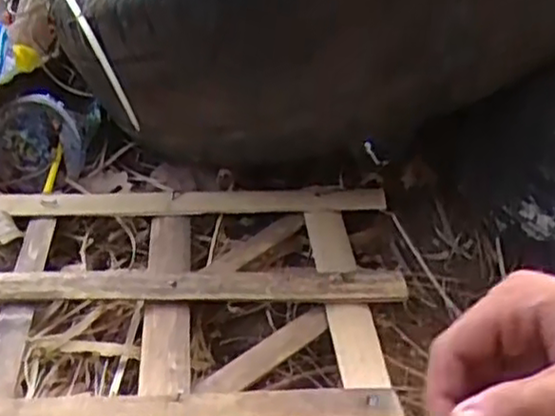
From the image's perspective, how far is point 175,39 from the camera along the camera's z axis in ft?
1.726

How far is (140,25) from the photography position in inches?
20.72

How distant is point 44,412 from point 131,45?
27.5 centimetres

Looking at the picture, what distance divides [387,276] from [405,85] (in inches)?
5.53

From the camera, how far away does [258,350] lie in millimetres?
487

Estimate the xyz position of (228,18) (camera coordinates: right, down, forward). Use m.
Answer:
(-0.034, -0.132, 0.502)

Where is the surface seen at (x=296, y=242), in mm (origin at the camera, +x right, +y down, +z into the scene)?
(16, 30, 619)

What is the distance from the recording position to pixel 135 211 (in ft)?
2.001

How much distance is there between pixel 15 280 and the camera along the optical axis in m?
0.511

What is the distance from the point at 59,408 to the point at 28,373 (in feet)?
0.203

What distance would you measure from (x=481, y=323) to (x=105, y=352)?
285mm

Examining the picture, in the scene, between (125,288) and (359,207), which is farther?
(359,207)

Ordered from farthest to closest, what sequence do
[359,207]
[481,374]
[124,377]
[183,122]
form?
[359,207]
[183,122]
[124,377]
[481,374]

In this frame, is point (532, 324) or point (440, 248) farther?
point (440, 248)

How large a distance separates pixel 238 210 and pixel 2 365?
0.792 feet

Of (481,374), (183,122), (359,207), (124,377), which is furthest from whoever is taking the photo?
(359,207)

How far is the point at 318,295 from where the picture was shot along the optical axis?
52.6 centimetres

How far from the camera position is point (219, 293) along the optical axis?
515 mm

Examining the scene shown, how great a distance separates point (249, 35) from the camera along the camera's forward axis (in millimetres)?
512

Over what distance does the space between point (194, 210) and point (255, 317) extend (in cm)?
11.6

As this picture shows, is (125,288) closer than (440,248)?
Yes

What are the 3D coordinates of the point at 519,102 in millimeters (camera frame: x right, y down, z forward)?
(183, -80, 560)

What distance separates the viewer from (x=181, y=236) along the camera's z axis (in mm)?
594
